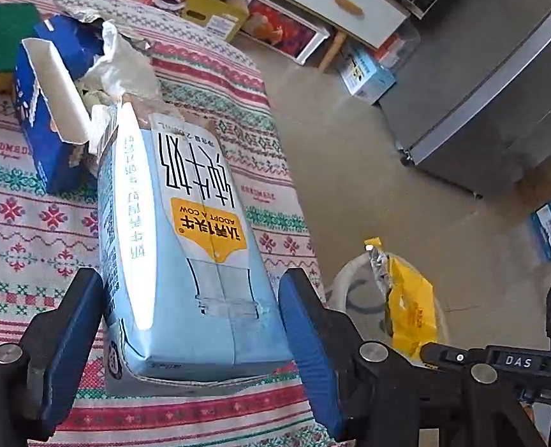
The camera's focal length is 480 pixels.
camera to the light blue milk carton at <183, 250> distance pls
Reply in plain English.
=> It's about 9.7 cm away.
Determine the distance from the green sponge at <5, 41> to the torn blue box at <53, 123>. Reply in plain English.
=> I get 10.9 cm.
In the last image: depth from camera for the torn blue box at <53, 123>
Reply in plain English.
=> Depth: 18.0 cm.
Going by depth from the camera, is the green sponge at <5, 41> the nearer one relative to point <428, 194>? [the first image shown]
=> yes
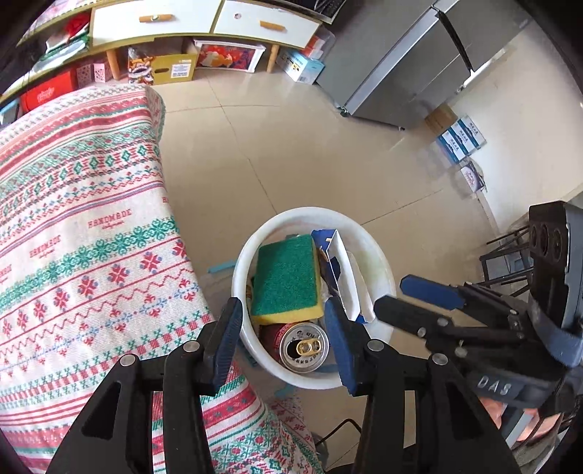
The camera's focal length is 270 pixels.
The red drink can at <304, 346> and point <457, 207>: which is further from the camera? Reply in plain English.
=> I think point <457, 207>.
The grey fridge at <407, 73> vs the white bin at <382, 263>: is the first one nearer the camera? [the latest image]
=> no
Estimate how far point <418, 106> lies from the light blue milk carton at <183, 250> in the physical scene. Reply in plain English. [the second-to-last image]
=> Somewhere around 141.1 cm.
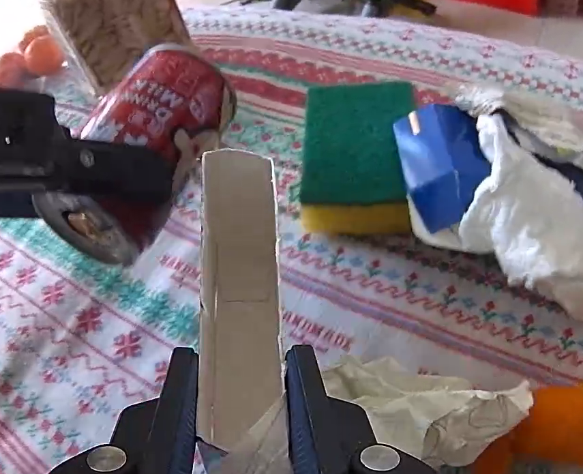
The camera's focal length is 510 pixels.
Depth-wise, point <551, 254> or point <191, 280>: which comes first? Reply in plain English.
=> The nearer one is point <551, 254>.
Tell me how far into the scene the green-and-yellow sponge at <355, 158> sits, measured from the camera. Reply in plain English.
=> Approximately 22.3 cm.
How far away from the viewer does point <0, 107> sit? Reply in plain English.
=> It's about 10.8 cm away.
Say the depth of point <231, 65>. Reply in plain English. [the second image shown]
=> It's roughly 76.2 cm from the lens.
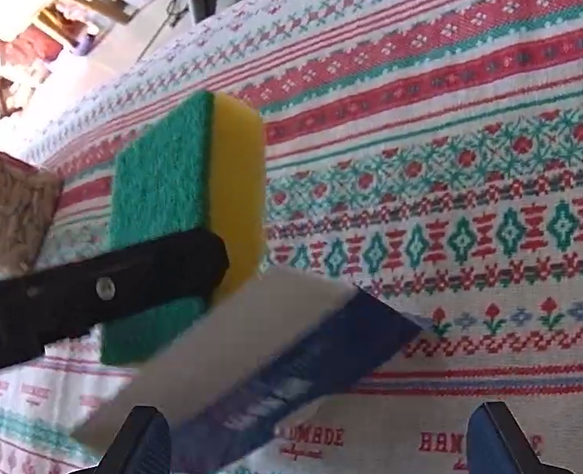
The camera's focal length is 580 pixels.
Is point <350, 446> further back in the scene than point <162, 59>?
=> no
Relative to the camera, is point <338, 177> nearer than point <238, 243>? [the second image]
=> no
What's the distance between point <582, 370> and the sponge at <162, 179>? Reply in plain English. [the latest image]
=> About 14.1 cm, straight-line.
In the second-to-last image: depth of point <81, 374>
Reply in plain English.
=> Estimated at 21.2 cm.
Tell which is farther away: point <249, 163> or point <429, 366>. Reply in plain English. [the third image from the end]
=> Point <249, 163> is the more distant one.
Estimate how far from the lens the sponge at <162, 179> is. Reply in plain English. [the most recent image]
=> 18.7 cm or so.
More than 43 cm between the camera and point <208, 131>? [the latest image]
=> no
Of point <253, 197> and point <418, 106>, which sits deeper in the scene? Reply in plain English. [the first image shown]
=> Point <418, 106> is farther.
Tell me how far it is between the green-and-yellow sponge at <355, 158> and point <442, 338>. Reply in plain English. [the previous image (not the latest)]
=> About 8.6 cm, straight-line.
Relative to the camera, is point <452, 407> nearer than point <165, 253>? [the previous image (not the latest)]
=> yes
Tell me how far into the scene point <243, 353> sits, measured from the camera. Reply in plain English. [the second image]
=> Around 32.0 cm.
